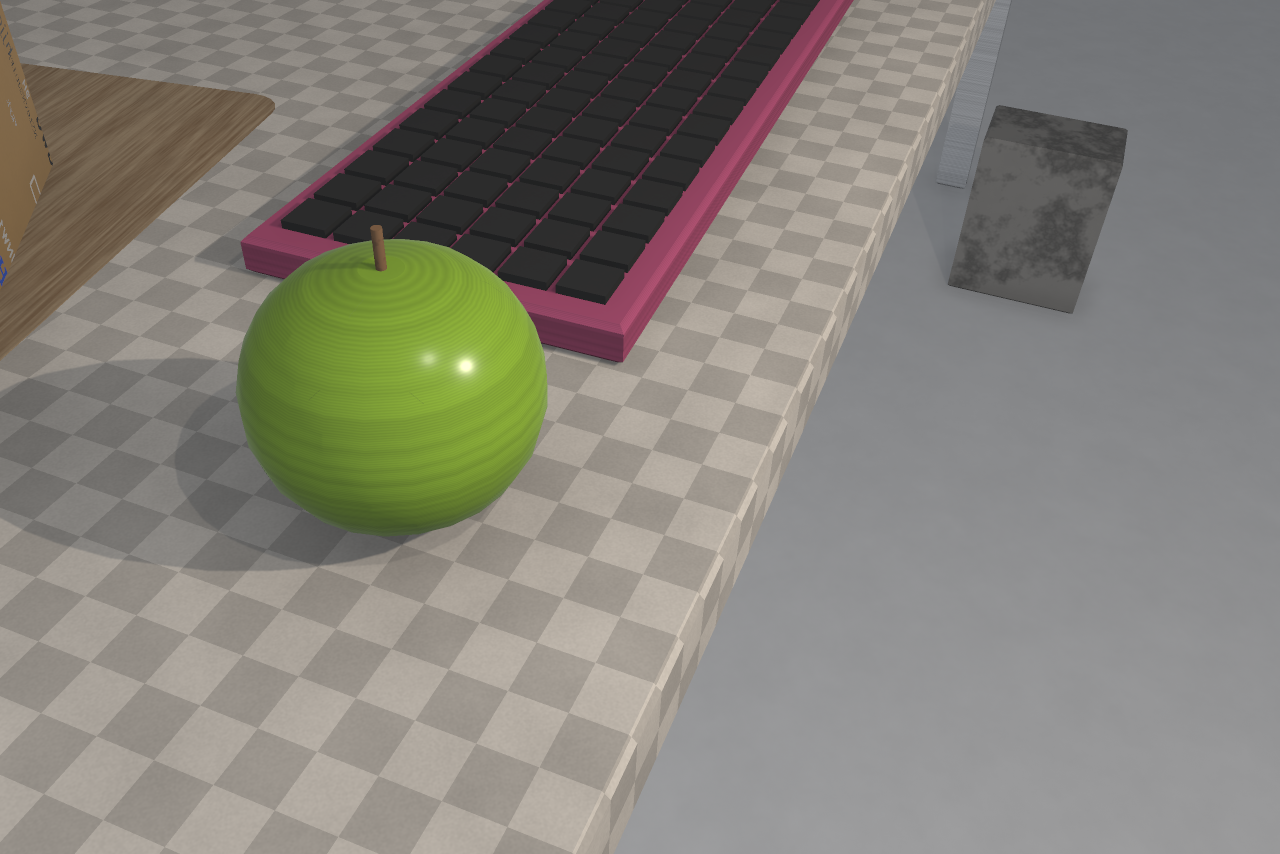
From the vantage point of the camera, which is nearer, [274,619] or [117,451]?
[274,619]

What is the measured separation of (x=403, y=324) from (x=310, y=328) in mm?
20

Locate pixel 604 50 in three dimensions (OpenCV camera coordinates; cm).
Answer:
(-1.5, -15.9, 47.6)

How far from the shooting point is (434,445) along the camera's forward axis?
24.1 centimetres

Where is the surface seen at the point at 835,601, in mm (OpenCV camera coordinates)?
(211, 188, 1218)

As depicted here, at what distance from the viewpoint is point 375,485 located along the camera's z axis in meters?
0.242

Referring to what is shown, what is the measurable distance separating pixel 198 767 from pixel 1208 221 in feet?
6.594

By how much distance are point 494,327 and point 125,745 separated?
0.115 metres

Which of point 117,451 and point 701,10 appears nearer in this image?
point 117,451

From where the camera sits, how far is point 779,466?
330mm

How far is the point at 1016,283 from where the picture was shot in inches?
65.52

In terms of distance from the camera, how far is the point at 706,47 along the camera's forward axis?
483 millimetres

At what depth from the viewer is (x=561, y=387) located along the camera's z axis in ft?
1.072

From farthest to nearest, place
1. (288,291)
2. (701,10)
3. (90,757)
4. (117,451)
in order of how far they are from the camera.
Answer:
(701,10) → (117,451) → (288,291) → (90,757)

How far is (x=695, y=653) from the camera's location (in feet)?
0.911

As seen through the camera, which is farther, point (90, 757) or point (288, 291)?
point (288, 291)

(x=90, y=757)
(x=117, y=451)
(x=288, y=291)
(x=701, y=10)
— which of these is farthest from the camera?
(x=701, y=10)

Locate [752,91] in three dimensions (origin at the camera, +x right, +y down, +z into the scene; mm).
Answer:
(45, -134, 451)

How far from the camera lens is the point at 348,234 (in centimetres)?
35.5

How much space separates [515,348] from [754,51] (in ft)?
0.917

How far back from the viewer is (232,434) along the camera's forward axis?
1.003ft

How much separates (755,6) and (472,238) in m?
0.240

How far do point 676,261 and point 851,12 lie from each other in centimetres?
27.4
